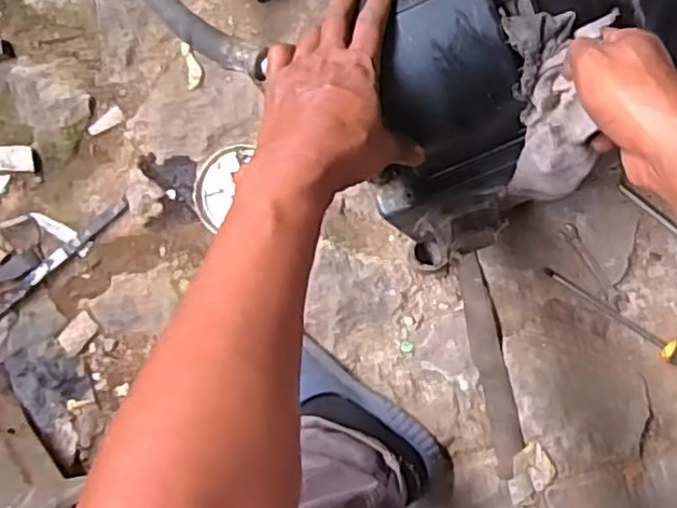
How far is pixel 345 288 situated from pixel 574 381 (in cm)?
26.0

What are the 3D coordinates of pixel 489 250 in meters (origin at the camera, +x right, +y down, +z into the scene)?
(0.167, -0.005, 0.741)

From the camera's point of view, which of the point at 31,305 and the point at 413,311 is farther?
the point at 31,305

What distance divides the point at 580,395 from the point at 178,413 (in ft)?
1.721

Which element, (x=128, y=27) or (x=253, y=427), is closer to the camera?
(x=253, y=427)

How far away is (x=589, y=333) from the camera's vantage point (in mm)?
722

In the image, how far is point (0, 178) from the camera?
0.879 m

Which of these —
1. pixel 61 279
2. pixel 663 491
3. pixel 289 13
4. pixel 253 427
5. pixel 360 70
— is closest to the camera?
pixel 253 427

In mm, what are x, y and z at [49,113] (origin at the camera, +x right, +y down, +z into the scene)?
(-325, -164, 840)

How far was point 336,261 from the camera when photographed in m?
0.767

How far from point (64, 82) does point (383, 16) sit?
1.660 ft

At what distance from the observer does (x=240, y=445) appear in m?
0.306

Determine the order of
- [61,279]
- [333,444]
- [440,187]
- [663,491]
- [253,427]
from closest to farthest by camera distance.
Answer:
[253,427]
[440,187]
[333,444]
[663,491]
[61,279]

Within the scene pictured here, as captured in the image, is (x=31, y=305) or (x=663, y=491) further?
(x=31, y=305)

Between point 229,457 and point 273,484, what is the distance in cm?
2.4

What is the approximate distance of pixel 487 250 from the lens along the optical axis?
742mm

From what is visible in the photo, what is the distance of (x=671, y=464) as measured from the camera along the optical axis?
699 millimetres

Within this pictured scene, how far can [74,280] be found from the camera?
85.3 centimetres

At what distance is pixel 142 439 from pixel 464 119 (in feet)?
1.031

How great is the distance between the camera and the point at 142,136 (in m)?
0.826

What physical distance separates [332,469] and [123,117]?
474 millimetres

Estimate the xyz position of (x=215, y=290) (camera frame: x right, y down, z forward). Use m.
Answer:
(-0.056, 0.016, 0.346)

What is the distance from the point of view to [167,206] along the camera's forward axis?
822 mm
